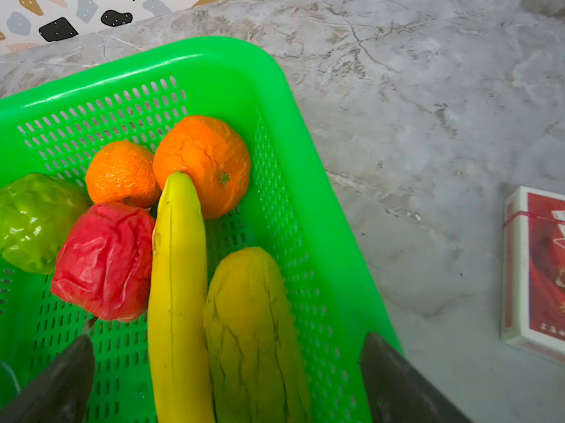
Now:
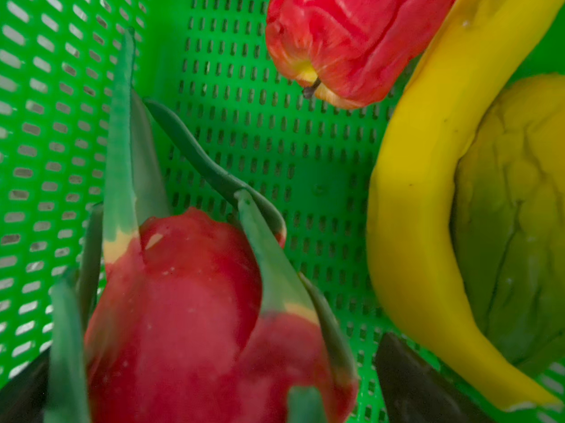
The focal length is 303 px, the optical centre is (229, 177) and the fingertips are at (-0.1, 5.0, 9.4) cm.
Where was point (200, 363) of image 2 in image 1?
out of view
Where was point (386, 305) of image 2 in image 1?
out of view
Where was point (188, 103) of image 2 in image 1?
[39, 356]
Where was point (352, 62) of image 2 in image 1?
[95, 299]
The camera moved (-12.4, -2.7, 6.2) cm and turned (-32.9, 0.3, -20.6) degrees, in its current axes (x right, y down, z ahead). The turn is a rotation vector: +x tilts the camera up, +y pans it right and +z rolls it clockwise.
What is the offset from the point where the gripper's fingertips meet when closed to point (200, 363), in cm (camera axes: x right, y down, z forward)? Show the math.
Match in image 1: out of view, so can't triangulate
Depth by eye ~ 6.8 cm
Right of the camera ~ -0.6 cm
Down from the camera ~ 3.9 cm
Offset = (right, down, depth) - fingertips = (-0.6, 3.9, 6.8) - (-0.1, 5.0, 9.4) = (-0.5, -1.1, -2.6) cm
Between the fingers? no
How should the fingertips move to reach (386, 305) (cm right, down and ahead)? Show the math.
Match in image 1: out of view, so can't triangulate
Depth by eye ~ 13.1 cm
Right of the camera ~ 6.8 cm
Down from the camera ~ 5.2 cm
Offset = (right, down, depth) - fingertips = (6.8, 5.2, 13.1) - (-0.1, 5.0, 9.4) = (6.9, 0.2, 3.7) cm
Between the fingers? no
